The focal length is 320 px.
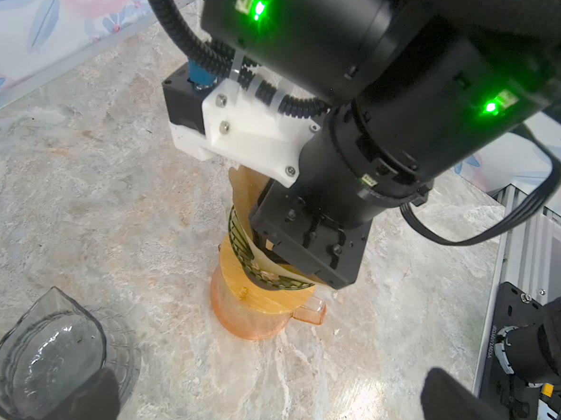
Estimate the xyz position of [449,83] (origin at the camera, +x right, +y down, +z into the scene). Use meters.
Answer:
(0.059, -0.042, 0.111)

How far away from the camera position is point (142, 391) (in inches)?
12.75

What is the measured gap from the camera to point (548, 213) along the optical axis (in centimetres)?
60.9

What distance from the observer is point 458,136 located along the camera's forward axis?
0.123m

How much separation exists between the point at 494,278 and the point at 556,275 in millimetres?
128

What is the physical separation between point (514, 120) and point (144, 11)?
0.669 meters

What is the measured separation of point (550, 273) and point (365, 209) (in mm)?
556

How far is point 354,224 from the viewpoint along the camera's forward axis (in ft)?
0.609

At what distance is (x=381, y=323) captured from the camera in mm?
425

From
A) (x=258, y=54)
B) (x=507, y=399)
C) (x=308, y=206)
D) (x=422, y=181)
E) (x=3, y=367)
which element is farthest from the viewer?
(x=507, y=399)

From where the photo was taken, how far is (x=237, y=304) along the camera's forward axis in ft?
1.006

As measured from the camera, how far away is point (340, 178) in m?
0.161

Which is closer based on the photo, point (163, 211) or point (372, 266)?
point (163, 211)

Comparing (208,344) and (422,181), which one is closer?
(422,181)

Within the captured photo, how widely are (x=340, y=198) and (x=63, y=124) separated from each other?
0.438m

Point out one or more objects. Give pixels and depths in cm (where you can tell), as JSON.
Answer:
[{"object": "orange carafe", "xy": [249, 321]}, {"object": "paper filter", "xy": [244, 185]}, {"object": "grey jug", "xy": [48, 353], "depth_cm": 31.6}]

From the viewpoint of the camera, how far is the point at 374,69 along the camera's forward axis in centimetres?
10.9

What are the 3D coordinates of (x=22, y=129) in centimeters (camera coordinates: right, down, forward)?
(-34.4, -10.0, 41.3)
